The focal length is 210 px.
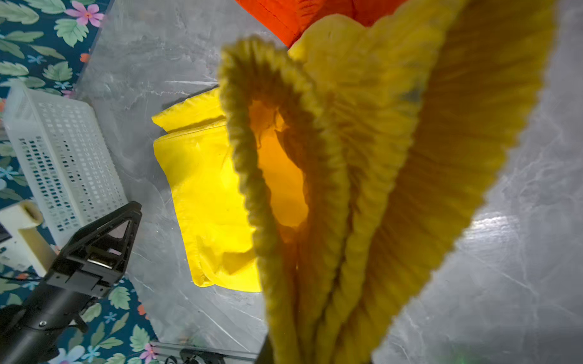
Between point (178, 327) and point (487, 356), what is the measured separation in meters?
0.710

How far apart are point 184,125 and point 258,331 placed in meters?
0.399

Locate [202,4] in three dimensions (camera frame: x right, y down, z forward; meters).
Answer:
(-0.128, -0.241, 0.312)

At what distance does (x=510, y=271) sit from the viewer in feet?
0.640

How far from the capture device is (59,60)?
0.552 meters

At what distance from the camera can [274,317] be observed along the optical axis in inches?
2.33

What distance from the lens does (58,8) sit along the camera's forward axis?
0.444 meters

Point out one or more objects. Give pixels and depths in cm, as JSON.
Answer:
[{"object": "white perforated basket", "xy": [64, 161], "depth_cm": 49.0}]

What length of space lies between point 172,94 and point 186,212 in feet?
0.676

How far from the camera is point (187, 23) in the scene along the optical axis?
1.105 ft

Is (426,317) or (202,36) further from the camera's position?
(202,36)

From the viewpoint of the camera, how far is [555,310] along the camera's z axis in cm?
18.3

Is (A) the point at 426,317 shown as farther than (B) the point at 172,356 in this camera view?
No

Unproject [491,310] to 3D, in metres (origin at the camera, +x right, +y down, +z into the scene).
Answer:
(0.214, 0.130, 0.213)

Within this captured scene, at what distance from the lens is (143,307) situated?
746mm

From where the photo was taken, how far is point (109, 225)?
319 millimetres

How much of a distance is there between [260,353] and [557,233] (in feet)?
0.877

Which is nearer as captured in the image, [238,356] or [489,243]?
[489,243]
